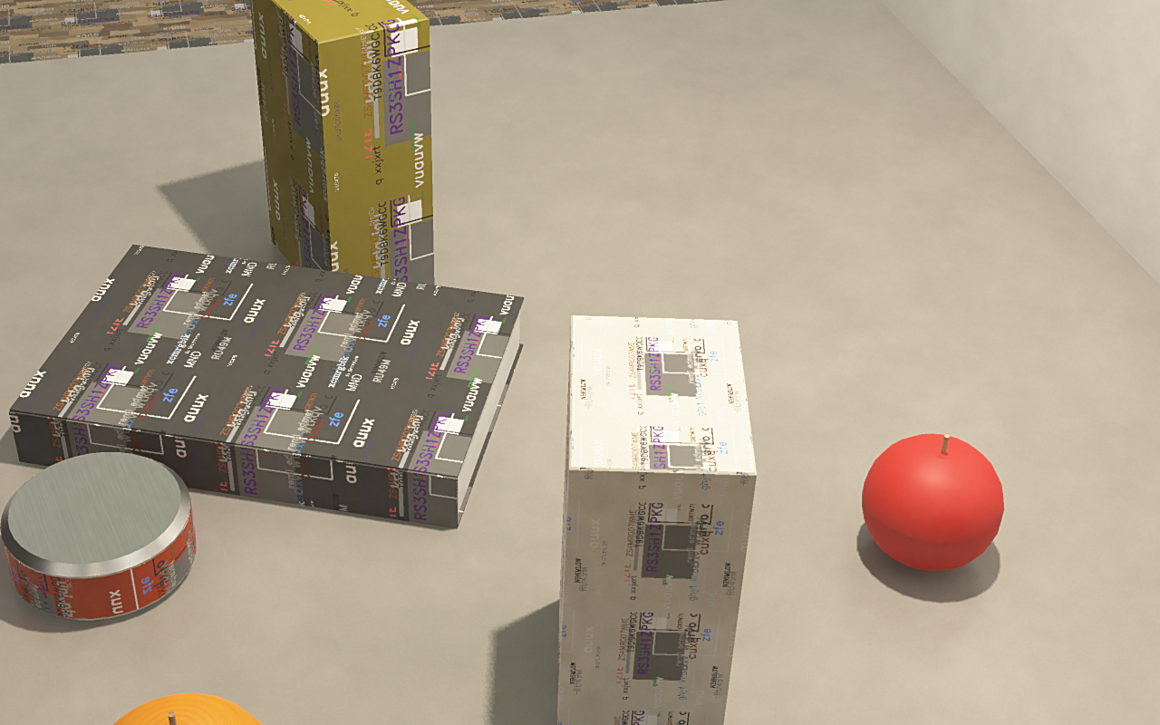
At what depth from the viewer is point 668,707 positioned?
67.1 centimetres

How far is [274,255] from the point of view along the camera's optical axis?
0.993 m

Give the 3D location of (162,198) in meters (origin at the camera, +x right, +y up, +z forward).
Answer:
(-0.263, 0.104, 1.040)

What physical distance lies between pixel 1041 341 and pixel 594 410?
420 mm

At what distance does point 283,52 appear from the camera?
0.888 metres

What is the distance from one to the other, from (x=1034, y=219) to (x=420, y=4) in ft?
7.150

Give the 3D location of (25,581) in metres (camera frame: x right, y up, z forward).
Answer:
(-0.249, -0.098, 0.739)

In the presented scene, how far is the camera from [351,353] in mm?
861

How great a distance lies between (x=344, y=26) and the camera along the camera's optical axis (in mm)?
856

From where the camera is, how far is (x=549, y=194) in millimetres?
1061

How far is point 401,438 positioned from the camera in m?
0.808

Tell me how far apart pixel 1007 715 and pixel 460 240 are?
453 mm

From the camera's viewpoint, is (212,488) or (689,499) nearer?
(689,499)

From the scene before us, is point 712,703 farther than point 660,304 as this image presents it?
No

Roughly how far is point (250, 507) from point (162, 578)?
0.074 metres

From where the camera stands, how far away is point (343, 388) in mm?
838

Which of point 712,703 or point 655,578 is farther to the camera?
point 712,703
